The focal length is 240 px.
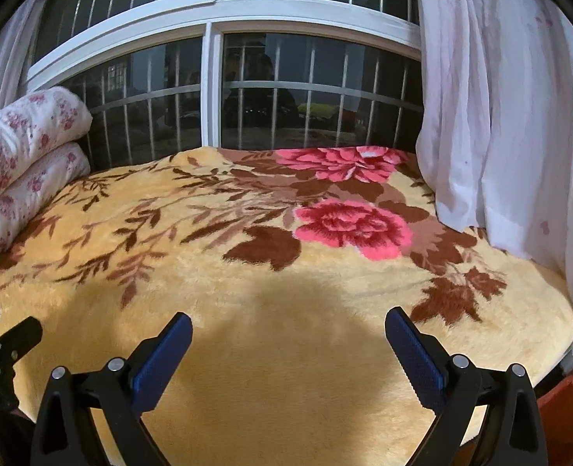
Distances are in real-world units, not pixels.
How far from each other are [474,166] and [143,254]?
668mm

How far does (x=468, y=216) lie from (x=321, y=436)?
1.601 feet

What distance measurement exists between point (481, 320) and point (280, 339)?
0.715 ft

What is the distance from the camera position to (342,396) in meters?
0.14

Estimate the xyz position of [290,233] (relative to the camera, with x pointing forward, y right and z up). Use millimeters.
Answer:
(359, 6, -1)

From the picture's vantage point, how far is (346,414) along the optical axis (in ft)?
0.41

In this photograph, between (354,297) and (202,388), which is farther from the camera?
(354,297)

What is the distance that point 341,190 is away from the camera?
0.50 metres

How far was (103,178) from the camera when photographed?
0.52 metres

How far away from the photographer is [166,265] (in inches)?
11.18

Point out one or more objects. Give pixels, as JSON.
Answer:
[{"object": "barred window", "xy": [248, 105]}]

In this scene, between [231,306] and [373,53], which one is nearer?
[231,306]

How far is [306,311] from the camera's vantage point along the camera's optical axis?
8.82 inches

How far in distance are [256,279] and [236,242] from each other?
0.263 feet

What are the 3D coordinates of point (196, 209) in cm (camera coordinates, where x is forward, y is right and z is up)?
(39.5, -15.5, 4.1)

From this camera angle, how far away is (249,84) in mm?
661

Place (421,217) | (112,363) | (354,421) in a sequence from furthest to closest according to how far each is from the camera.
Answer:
(421,217), (354,421), (112,363)

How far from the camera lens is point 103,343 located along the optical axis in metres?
0.15
